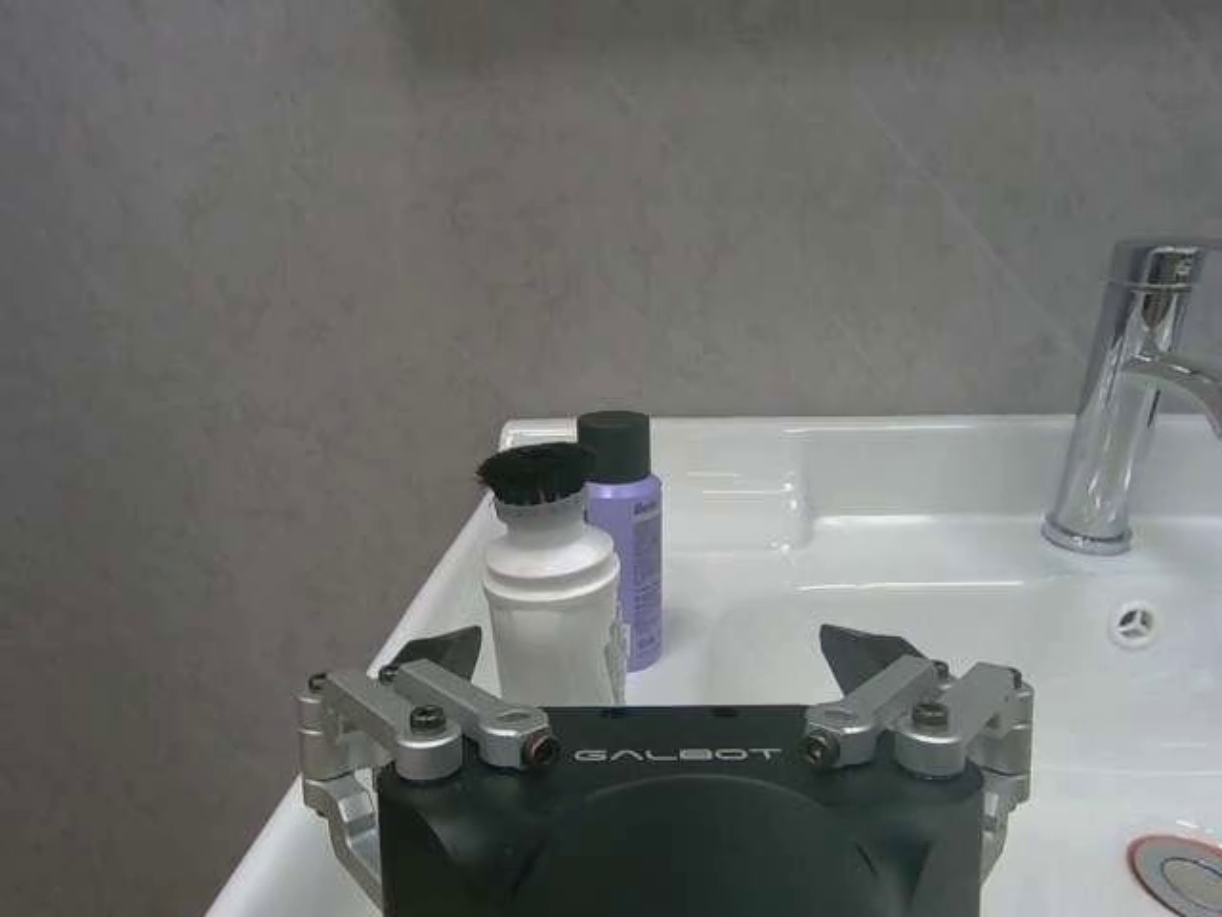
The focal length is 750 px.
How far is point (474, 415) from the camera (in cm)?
54.7
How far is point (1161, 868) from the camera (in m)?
0.39
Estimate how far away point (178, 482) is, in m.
0.58
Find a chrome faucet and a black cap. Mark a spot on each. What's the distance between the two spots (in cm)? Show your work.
Chrome faucet: pixel (1127, 404), depth ≈ 42.8 cm
Black cap: pixel (615, 447), depth ≈ 32.4 cm
Difference in the image plane ≈ 29.8 cm
Depth difference = 42.8 - 32.4 = 10.4 cm
Total distance = sqrt(difference in the image plane^2 + depth difference^2) = sqrt(29.8^2 + 10.4^2) = 31.6 cm
